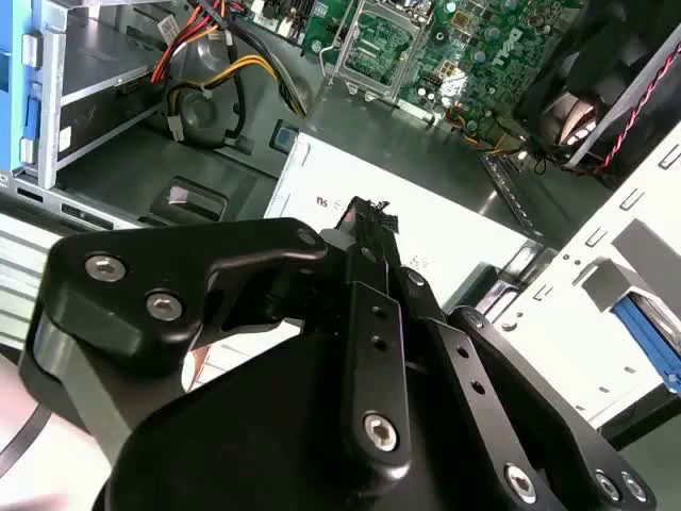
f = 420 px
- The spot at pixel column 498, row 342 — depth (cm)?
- 11.2 centimeters
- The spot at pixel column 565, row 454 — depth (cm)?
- 8.4 centimeters
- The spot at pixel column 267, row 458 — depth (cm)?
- 5.9 centimeters
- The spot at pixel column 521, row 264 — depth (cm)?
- 22.3 centimeters
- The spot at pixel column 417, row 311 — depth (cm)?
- 11.2 centimeters
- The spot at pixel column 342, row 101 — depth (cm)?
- 26.6 centimeters
